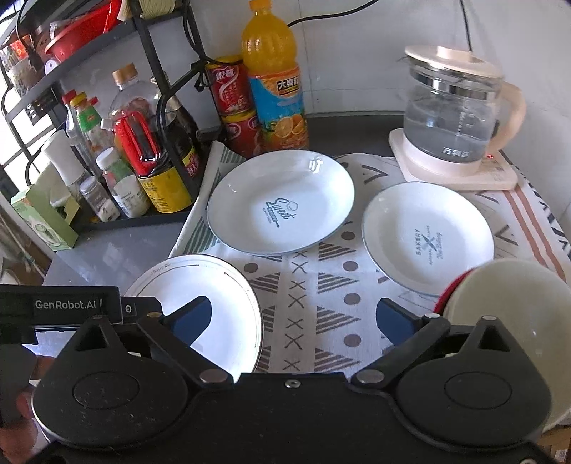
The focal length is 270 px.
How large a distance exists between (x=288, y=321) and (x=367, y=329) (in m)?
0.09

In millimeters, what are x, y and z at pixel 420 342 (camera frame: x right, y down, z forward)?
(39, 33, 70)

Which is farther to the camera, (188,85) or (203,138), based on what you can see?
(203,138)

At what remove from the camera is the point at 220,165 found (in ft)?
1.32

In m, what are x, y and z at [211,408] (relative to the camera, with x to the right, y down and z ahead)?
(-0.017, 0.036, 0.045)

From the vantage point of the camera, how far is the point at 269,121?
0.39 meters

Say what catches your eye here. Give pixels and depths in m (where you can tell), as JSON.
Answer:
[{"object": "orange juice bottle", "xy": [274, 78], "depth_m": 0.332}, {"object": "cream bowl", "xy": [510, 306]}, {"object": "black wire rack", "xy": [156, 71]}, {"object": "patterned cloth", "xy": [314, 285], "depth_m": 0.298}, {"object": "glass kettle", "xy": [453, 114]}]

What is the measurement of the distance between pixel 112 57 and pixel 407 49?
1.706 ft

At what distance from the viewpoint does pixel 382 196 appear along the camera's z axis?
0.33m

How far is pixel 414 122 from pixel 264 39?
0.803 feet

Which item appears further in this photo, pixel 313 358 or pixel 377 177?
pixel 377 177

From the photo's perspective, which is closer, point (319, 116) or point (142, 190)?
point (142, 190)

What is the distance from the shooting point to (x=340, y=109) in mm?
459

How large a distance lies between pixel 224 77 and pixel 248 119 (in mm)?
84

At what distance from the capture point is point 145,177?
0.33 m

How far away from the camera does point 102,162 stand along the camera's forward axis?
13.02 inches

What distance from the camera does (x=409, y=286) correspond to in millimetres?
267

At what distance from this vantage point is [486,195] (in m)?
0.34
